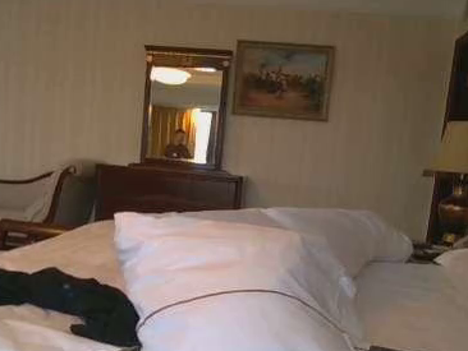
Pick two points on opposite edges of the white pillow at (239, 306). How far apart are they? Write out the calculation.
Physical span ≈ 36.8 cm
Endpoints: (136, 306), (352, 306)
Span in pixels = 352 − 136 = 216 px
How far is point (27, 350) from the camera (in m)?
0.823
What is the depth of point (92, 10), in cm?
409.8
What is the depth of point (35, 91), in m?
4.237
